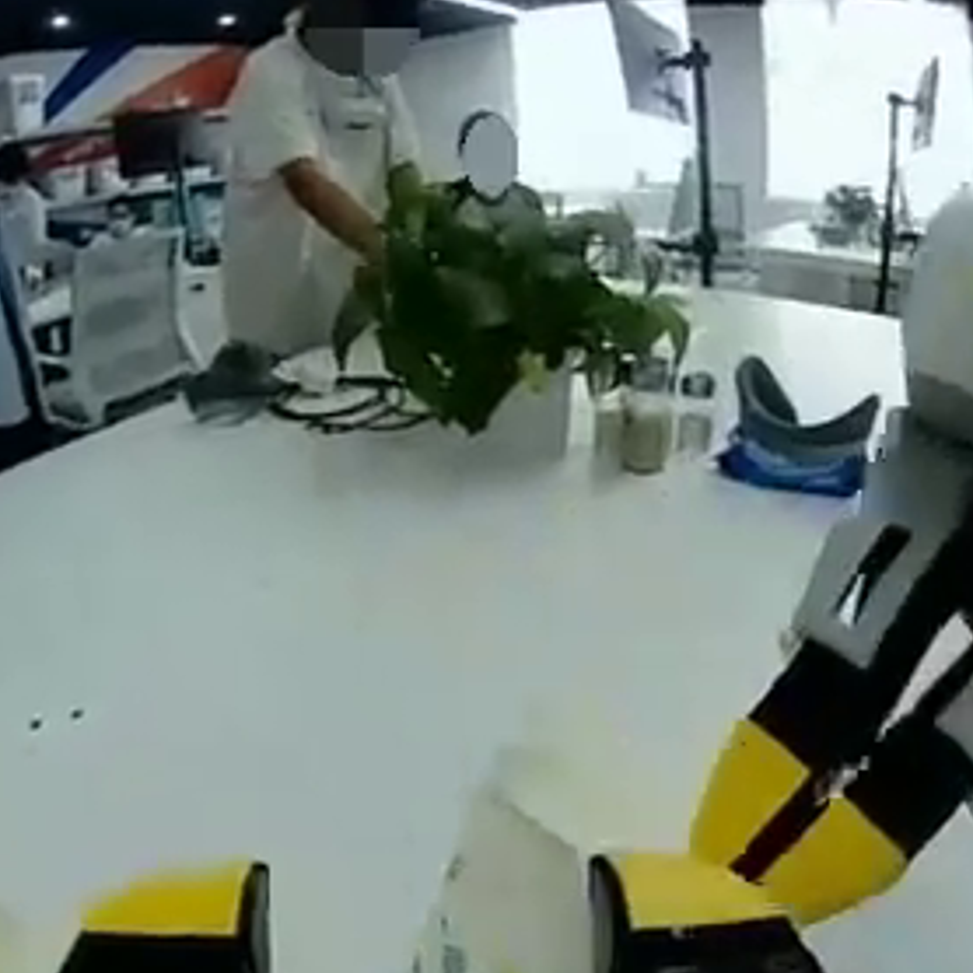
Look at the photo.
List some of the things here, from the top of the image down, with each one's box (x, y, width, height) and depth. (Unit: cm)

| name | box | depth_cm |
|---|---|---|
| computer monitor | [112, 108, 105, 74] | 354.0 |
| green potted plant | [332, 186, 358, 248] | 70.9 |
| green potted plant | [812, 186, 70, 62] | 341.9 |
| gray mesh chair | [38, 231, 154, 199] | 223.0 |
| black cable | [270, 374, 160, 60] | 106.1 |
| blue object | [714, 430, 154, 67] | 77.0 |

